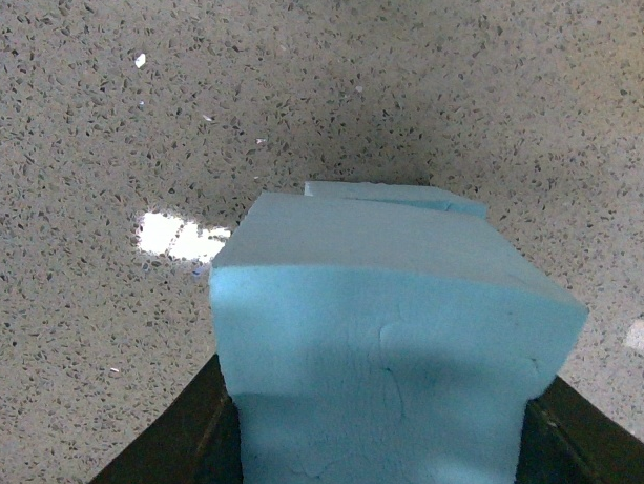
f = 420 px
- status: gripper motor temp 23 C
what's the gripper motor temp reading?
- 23 C
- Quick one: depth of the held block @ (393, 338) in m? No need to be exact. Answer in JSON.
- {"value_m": 0.07}
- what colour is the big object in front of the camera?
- Light blue
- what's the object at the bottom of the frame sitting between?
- It's between the two dark gripper fingers at the bottom of the view.
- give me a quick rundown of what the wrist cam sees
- A large light blue object with flat faces fills the lower middle of the view, with dark gripper fingers on either side of it. Behind it is a grey speckled surface with a few bright reflections.
